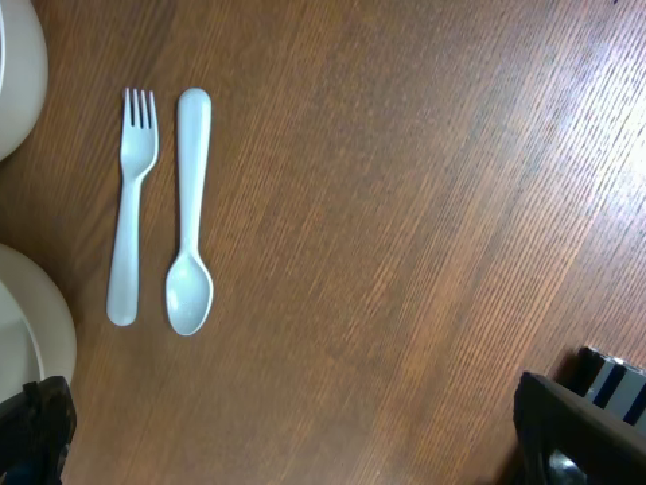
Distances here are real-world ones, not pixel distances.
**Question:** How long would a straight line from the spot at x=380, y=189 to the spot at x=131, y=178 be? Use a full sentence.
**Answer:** Measured point to point, the spot at x=380, y=189 and the spot at x=131, y=178 are 16.2 centimeters apart.

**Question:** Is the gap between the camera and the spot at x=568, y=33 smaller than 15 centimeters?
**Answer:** No

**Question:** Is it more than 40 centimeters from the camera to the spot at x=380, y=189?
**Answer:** No

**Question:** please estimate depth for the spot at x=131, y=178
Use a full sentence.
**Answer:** The spot at x=131, y=178 lies at roughly 27.7 centimeters from the camera.

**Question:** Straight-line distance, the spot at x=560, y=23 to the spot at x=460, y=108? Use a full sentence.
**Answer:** In the real scene, the spot at x=560, y=23 and the spot at x=460, y=108 are separated by 7.1 centimeters, point to point.

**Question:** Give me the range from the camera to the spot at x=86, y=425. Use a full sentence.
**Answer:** The distance between the lens and the spot at x=86, y=425 is 31.8 centimeters.

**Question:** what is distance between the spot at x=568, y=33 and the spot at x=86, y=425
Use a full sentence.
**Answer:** The distance from the spot at x=568, y=33 to the spot at x=86, y=425 is 41.8 centimeters.

